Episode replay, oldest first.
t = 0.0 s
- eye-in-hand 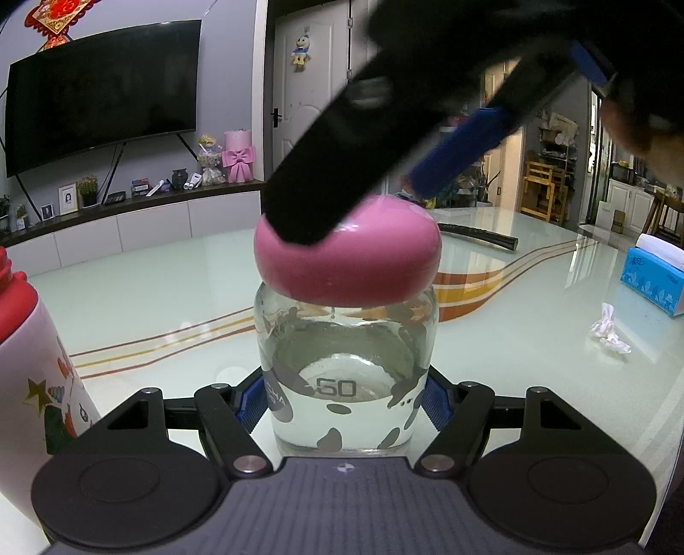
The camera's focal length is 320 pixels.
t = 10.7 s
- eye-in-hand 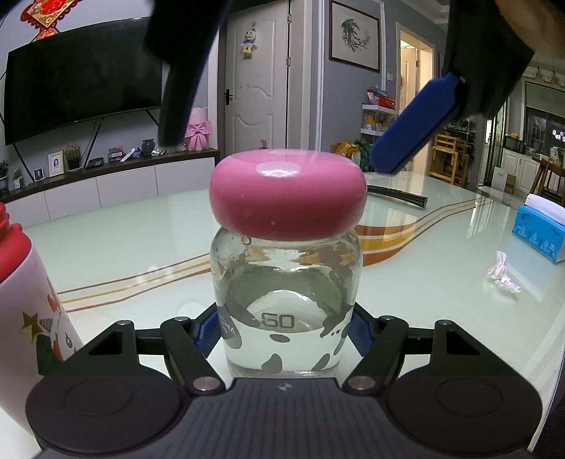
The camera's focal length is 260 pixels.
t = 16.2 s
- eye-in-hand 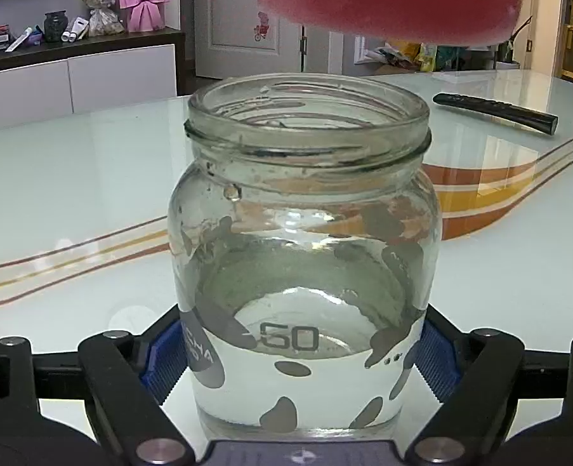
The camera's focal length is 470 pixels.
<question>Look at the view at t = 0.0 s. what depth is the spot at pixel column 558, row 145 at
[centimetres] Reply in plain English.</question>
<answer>Close to 257.9 cm.</answer>
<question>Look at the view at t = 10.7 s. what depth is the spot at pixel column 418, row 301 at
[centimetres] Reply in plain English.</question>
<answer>Around 22.7 cm.</answer>
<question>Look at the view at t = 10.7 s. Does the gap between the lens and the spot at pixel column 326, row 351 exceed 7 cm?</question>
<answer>Yes</answer>
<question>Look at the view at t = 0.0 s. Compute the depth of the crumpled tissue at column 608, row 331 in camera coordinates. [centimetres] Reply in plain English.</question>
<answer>The crumpled tissue at column 608, row 331 sits about 24.5 cm away.</answer>
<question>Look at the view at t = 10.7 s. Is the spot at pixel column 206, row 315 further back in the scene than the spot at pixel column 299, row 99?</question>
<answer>No</answer>
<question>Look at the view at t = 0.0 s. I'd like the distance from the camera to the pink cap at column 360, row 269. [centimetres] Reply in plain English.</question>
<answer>It's about 7.8 cm away.</answer>
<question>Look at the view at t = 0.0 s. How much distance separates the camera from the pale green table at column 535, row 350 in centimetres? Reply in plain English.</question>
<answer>The depth is 24.1 cm.</answer>
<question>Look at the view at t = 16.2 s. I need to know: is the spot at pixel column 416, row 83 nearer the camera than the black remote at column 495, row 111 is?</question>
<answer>No</answer>
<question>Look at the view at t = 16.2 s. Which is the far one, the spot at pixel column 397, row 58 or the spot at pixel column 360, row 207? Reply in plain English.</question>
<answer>Farther: the spot at pixel column 397, row 58</answer>
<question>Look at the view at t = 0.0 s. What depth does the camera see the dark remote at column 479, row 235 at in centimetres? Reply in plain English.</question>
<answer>Around 51.1 cm.</answer>
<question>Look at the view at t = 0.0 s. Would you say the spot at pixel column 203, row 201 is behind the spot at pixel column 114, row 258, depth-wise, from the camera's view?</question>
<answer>Yes</answer>
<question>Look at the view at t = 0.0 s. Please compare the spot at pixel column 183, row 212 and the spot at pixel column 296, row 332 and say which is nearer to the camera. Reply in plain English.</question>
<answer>It's the spot at pixel column 296, row 332.</answer>
